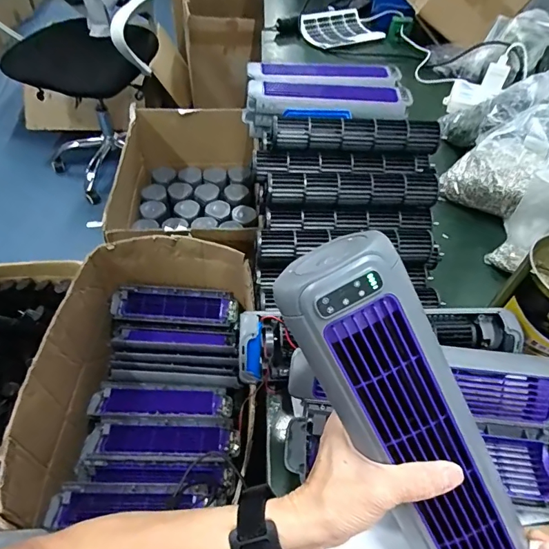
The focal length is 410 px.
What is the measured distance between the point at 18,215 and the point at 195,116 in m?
0.82

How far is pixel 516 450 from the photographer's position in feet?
1.42

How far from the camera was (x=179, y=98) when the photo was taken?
5.944ft

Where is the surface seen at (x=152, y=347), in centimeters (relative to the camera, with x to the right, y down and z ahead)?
(-25.9, 15.6, 85.8)

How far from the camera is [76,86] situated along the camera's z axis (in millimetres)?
1279

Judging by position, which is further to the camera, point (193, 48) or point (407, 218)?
point (193, 48)

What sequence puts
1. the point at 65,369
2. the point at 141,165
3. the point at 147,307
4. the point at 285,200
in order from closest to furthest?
the point at 285,200, the point at 65,369, the point at 147,307, the point at 141,165

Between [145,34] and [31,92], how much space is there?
19.47 inches

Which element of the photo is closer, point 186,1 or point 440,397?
point 440,397

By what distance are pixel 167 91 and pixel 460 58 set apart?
1.17 m

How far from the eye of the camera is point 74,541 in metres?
0.29

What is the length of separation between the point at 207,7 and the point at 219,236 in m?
1.27

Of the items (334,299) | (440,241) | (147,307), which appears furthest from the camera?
(147,307)

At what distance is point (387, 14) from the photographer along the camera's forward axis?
1.08 metres

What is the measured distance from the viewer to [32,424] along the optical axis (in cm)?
63.9

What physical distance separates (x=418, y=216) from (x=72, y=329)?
64.1 cm

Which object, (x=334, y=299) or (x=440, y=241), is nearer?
(x=334, y=299)

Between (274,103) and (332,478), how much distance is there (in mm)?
622

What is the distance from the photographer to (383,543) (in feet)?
1.19

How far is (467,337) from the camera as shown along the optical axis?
0.47m

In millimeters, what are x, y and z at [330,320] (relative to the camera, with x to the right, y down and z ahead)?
(33, 28, 249)

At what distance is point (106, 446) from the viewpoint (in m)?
0.76

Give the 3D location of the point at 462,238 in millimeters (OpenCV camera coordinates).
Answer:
(285, -54, 639)
